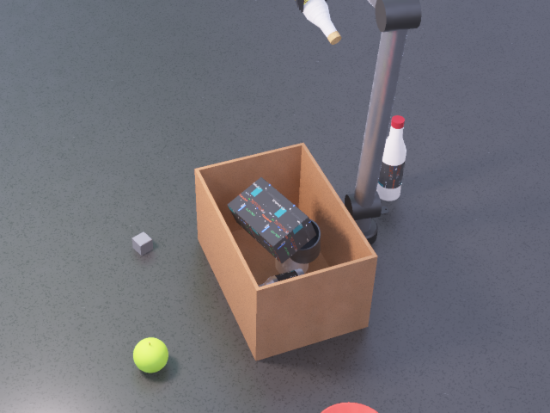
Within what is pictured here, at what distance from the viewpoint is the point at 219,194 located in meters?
2.179

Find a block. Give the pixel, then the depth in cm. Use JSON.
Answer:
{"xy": [142, 243], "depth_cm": 219.9}

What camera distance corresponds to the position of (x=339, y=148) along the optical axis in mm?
2513

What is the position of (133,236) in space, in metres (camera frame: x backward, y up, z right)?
(-2.264, -0.070, -0.333)

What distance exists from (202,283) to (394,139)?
560 millimetres

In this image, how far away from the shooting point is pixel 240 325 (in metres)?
2.063

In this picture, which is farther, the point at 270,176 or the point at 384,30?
the point at 270,176

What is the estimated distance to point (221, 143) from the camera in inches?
99.14

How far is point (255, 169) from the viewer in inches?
85.52

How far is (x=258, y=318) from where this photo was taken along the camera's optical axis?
1915mm

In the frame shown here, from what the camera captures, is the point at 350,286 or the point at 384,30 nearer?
the point at 384,30

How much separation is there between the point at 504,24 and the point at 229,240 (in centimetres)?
142.0

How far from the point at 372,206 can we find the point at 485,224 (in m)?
0.319

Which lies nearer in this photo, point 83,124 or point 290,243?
point 290,243

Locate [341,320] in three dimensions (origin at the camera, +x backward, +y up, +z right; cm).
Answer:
(-202.8, -24.0, 14.0)

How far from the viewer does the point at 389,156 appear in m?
2.277

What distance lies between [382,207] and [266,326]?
1.798 ft

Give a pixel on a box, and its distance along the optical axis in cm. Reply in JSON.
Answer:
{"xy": [271, 219], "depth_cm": 199.8}

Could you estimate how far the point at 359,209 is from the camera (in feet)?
7.153
